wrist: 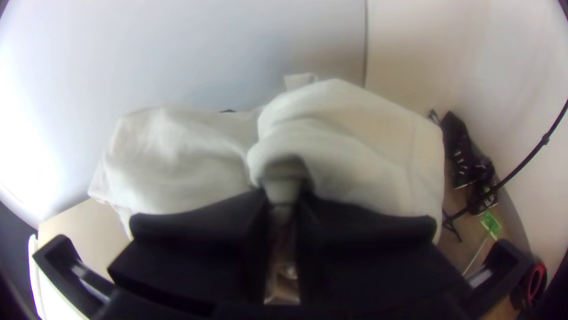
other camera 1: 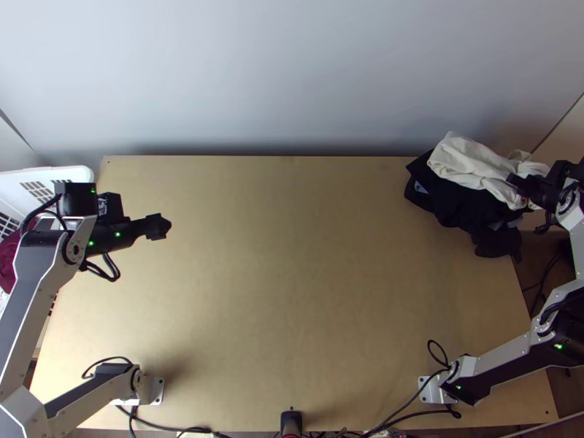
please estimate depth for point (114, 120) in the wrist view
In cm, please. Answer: 36.6cm from the camera.
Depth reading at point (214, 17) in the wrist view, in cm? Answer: 31.7cm, roughly.
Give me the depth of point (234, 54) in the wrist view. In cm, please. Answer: Around 38.7cm.
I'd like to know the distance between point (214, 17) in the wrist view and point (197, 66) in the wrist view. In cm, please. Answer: Close to 10.9cm.
